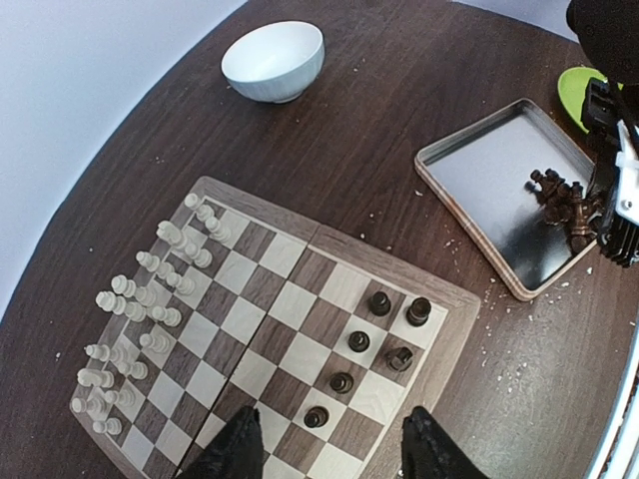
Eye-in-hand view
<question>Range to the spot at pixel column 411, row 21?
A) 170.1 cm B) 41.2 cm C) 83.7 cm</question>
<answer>B)</answer>
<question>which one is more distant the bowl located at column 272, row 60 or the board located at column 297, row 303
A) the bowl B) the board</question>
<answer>A)</answer>
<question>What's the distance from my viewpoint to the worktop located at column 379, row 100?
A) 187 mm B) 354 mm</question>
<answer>B)</answer>
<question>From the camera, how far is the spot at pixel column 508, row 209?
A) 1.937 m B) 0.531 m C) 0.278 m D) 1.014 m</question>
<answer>C)</answer>
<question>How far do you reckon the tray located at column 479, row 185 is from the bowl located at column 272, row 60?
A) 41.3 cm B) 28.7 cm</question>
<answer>B)</answer>
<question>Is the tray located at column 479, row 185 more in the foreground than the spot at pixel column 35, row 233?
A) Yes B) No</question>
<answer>A)</answer>
